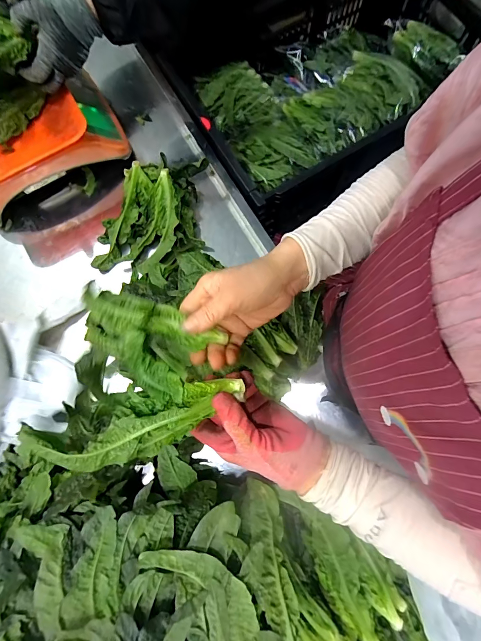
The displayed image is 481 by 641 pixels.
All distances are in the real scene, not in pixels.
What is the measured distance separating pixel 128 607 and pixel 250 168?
2.176 ft

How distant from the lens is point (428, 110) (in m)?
0.269

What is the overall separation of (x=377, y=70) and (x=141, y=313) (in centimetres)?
66.5

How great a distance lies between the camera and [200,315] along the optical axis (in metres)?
0.329

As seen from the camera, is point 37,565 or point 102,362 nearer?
point 102,362

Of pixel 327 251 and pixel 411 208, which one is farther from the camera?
pixel 327 251

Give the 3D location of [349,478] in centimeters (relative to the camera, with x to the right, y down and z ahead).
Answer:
(10.6, 15.4, 31.9)

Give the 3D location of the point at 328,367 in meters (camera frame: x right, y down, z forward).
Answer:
(0.134, 0.072, 0.499)

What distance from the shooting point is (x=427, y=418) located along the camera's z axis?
0.789 ft

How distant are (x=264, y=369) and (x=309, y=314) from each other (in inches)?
4.86

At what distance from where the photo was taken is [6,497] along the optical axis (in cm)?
44.3

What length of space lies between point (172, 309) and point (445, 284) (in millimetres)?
244

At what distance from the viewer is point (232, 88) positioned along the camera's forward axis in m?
0.643

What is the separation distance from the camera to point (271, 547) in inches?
15.07

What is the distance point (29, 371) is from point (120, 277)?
0.694 ft

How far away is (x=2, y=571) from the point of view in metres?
0.348

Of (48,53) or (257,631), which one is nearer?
(257,631)

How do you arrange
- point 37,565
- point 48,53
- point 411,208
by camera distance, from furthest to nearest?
point 48,53
point 37,565
point 411,208

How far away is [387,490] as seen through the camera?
315 millimetres

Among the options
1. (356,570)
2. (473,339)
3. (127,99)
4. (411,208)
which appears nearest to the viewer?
(473,339)

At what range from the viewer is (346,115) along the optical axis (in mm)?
617

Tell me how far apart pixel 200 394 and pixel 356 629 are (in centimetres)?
35.2

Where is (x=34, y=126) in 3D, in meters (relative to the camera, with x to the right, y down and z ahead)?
(-0.324, -0.306, 0.516)
